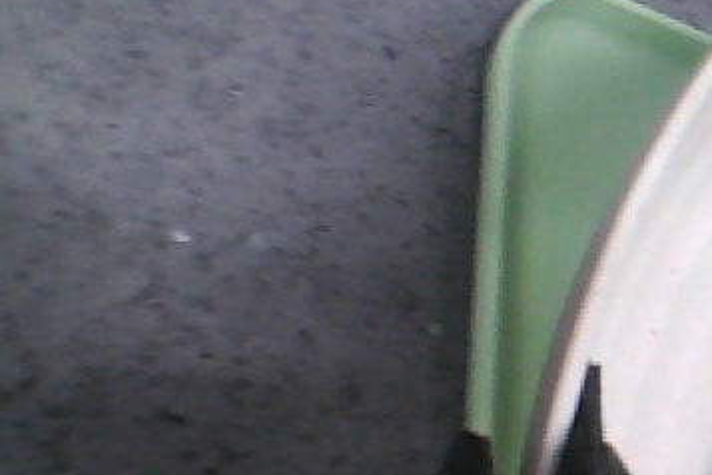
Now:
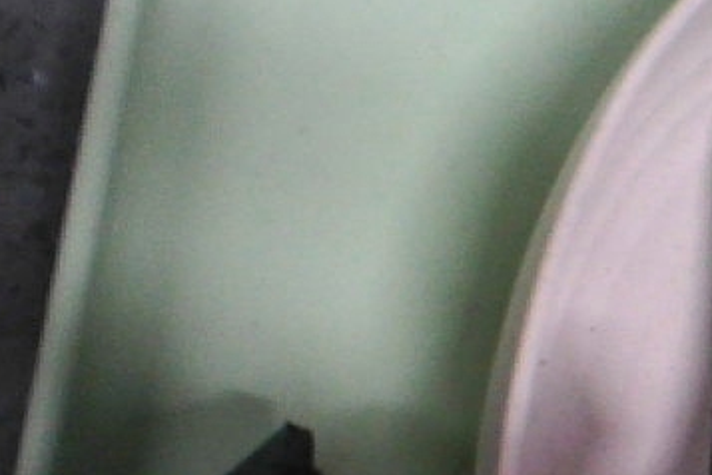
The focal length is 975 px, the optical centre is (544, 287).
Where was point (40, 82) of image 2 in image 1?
[436, 336]
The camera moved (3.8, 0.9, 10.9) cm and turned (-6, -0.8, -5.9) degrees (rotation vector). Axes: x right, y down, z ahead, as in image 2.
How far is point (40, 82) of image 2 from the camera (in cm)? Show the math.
Same point in image 1: (436, 336)
Lens distortion: small
Corrected for the turn = (436, 336) rotated by (6, 0.8, 5.9) degrees = (450, 223)
Parallax in x = 450 - 40 = 410 px
Pixels from centre = 450 - 544 = -94 px
Depth = (focal length * move right - pixels from centre * move ahead) / parallax = (975 * 3.8 - (-94) * 10.9) / 410 = (3705 - (-1024.6)) / 410 = 4729.6 / 410 = 11.5 cm
